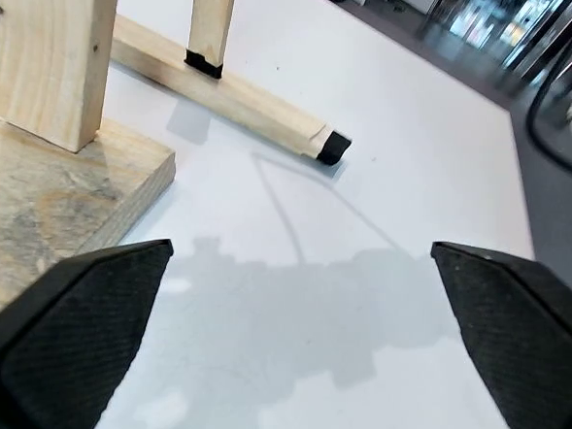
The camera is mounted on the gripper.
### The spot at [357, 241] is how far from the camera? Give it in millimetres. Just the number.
219

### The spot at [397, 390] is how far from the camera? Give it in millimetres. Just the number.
157

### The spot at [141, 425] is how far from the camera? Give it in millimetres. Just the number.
115

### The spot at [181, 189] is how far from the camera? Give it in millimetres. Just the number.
195

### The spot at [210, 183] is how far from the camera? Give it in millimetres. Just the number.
205

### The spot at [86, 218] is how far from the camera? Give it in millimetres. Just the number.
141

